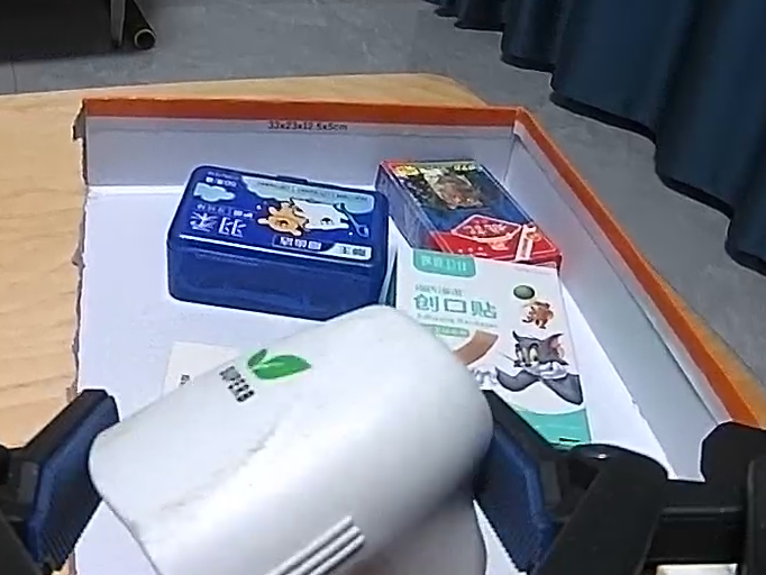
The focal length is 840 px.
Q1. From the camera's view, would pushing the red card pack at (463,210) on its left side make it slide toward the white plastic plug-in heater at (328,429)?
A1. no

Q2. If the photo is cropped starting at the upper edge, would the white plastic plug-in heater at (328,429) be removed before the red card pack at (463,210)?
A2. no

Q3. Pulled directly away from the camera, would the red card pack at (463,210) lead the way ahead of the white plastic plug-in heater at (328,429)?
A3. yes

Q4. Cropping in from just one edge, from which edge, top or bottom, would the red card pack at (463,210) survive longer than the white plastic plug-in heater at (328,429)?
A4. bottom

